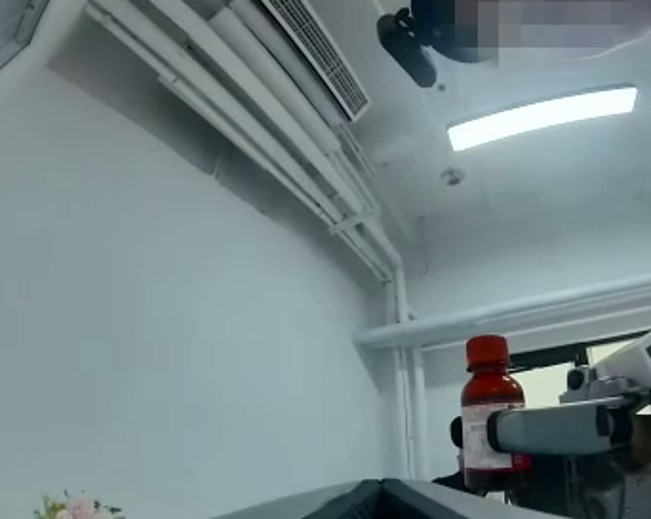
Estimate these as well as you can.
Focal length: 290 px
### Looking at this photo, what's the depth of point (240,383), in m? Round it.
roughly 1.38 meters

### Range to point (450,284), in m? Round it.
roughly 2.41 meters

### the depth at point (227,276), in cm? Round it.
roughly 156 centimeters

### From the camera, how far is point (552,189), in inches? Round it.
roughly 85 inches

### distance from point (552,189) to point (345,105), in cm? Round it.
roughly 202 centimeters

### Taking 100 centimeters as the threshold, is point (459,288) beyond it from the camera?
yes

